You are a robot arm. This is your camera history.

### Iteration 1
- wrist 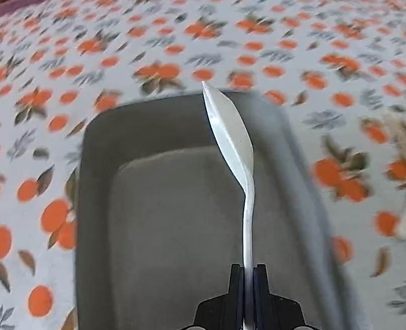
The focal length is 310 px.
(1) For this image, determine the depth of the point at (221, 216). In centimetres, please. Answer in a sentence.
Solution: The picture puts the point at (221, 216) at a depth of 19.9 cm.
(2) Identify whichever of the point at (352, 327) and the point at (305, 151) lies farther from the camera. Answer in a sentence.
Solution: Checking the point at (352, 327) against the point at (305, 151), the farther from the camera turns out to be the point at (305, 151).

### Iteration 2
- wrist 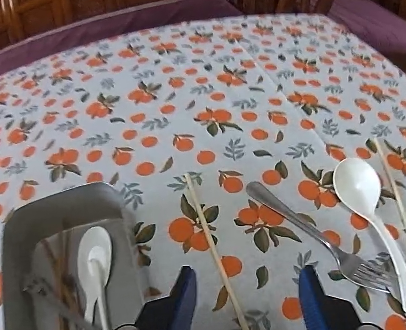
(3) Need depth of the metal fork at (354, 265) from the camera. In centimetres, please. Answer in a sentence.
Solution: From the look of it, the metal fork at (354, 265) is 25.1 cm from the camera.
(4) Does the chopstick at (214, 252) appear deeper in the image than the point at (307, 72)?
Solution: No.
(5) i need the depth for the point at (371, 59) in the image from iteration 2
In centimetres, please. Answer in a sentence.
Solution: The camera is separated from the point at (371, 59) in the image from iteration 2 by 54.1 cm.
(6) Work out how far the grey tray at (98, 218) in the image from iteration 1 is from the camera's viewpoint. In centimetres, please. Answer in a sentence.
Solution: The camera sees the grey tray at (98, 218) in the image from iteration 1 at a depth of 18.1 cm.
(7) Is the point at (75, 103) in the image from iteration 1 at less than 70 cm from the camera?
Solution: Yes.
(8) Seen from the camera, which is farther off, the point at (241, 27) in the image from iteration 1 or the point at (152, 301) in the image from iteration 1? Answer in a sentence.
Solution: Of the point at (241, 27) in the image from iteration 1 and the point at (152, 301) in the image from iteration 1, the one sitting further away is the point at (241, 27) in the image from iteration 1.
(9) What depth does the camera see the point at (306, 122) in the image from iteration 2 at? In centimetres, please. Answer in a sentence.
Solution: The depth of the point at (306, 122) in the image from iteration 2 is 39.5 cm.
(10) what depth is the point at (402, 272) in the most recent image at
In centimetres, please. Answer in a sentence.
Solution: Relative to the camera, the point at (402, 272) in the most recent image sits at a depth of 23.2 cm.
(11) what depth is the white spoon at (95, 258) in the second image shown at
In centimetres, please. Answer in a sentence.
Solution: The range from the camera to the white spoon at (95, 258) in the second image shown is 25.7 cm.
